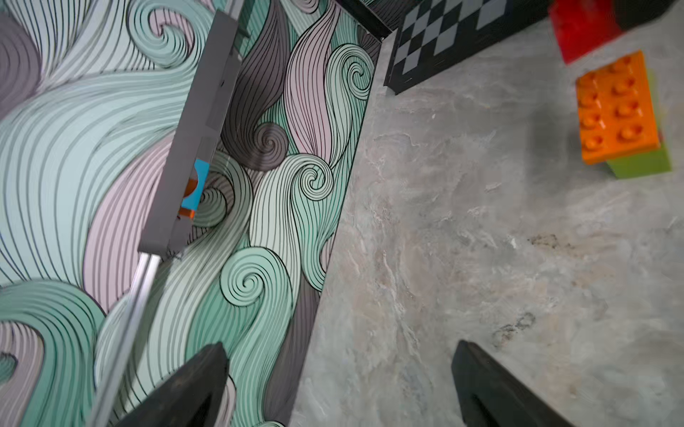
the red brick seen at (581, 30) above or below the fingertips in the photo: Above.
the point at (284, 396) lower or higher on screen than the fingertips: Lower.
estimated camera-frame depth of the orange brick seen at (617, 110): 15.6 centimetres.
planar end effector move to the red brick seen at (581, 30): 13.6 centimetres right, 11.5 centimetres up.
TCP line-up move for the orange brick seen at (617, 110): 18.2 centimetres right, 7.6 centimetres up.
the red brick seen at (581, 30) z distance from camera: 13.3 centimetres.
